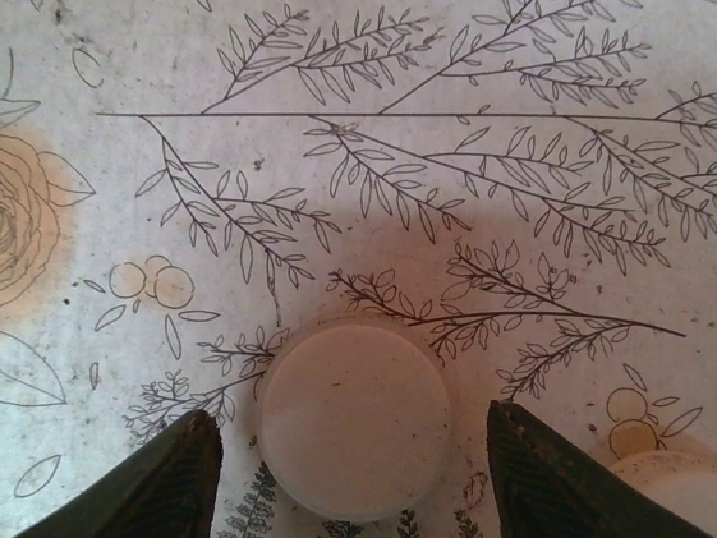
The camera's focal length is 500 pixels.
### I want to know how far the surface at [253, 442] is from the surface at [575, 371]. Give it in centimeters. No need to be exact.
Approx. 7 cm.

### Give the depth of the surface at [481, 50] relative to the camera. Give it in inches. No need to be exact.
Approx. 4 in.

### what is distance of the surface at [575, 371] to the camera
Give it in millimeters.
Approx. 108 mm.

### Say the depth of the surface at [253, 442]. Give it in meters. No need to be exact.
Approx. 0.11 m.

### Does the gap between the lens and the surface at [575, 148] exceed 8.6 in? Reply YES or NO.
NO.

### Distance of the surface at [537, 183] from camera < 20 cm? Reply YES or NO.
YES.

